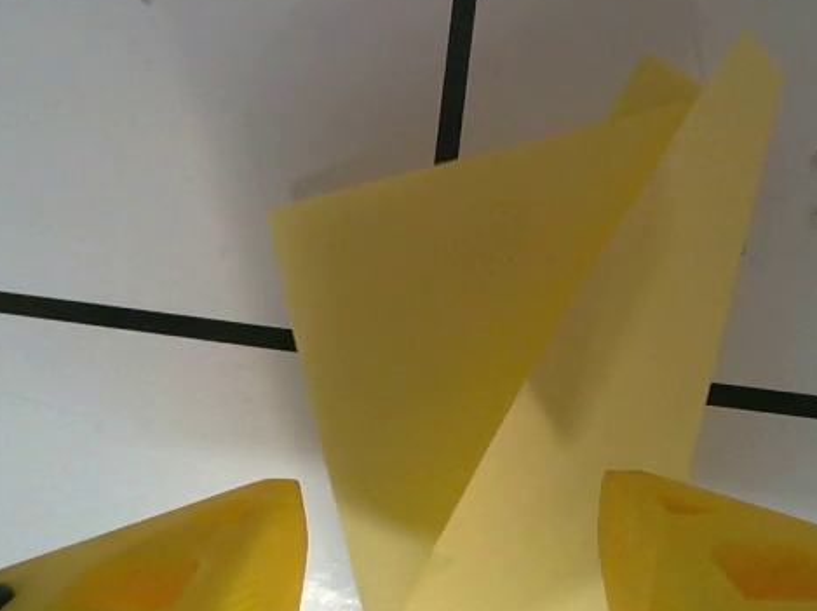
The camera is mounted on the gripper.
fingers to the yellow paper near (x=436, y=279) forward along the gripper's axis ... 0.032 metres
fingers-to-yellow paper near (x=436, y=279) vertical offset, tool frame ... up: 0.019 metres
